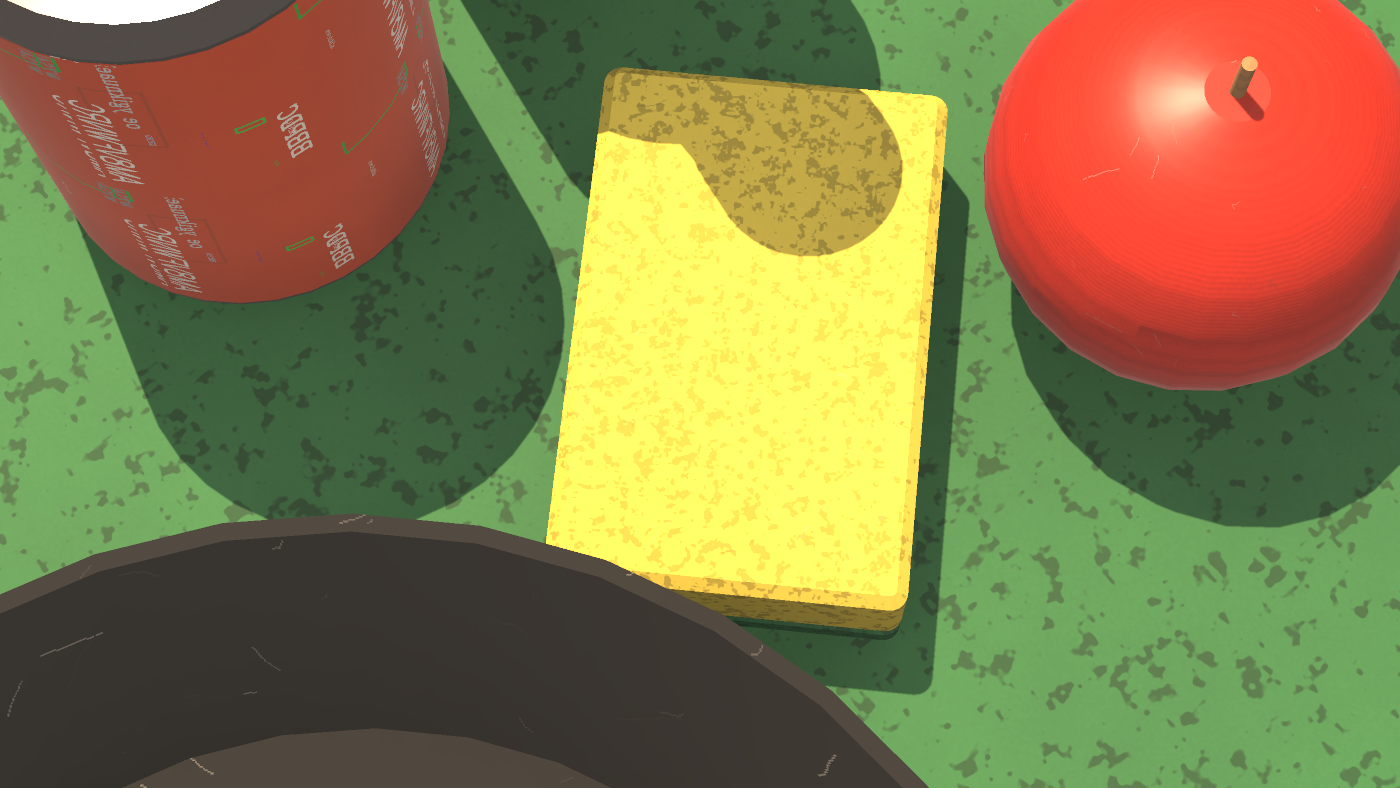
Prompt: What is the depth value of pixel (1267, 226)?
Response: Seen from the camera, pixel (1267, 226) lies at a depth of 16.4 inches.

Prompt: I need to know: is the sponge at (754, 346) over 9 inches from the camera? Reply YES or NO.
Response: YES

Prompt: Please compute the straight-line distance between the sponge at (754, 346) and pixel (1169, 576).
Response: The distance separating the sponge at (754, 346) and pixel (1169, 576) is roughly 3.3 inches.

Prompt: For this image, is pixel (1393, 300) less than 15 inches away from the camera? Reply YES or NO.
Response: NO

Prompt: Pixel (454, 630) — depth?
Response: Pixel (454, 630) sits 17.1 inches from the camera.

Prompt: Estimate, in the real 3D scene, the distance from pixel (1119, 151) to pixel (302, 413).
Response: Pixel (1119, 151) and pixel (302, 413) sit about 6.1 inches from each other.

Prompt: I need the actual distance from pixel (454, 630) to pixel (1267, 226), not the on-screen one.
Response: The distance of pixel (454, 630) from pixel (1267, 226) is about 5.8 inches.

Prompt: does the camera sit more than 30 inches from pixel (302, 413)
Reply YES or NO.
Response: NO

